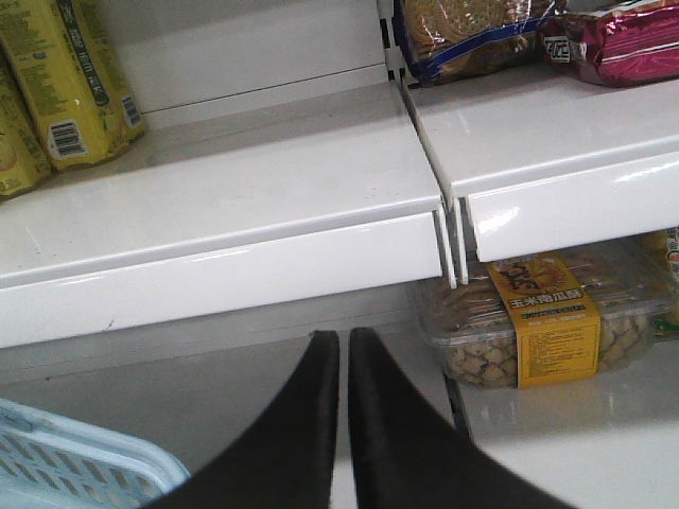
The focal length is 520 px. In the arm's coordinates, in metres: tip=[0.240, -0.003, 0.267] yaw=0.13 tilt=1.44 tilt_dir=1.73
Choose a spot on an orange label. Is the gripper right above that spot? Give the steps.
Orange label: pixel (542, 317)
Going straight down, the gripper lands: below the image
Gap right in the image ≈ 0.139 m
Gap up in the image ≈ 0.285 m
Image right, in the arm's axes = (cos(yaw), sin(yaw)) = (cos(0.13), sin(0.13)) = (0.992, 0.130)
Image up, in the arm's axes = (-sin(yaw), cos(yaw)) = (-0.130, 0.992)
Move = gap right · image right + gap up · image up = 0.139 · (0.992, 0.130) + 0.285 · (-0.130, 0.992) = (0.101, 0.301) m
Target = tip + move = (0.240, -0.003) + (0.101, 0.301) = (0.341, 0.298) m
Length of the move = √(0.101² + 0.301²) = 0.317 m
Lined up (within 0.02 m)? 0.317 ≥ 0.02, so no
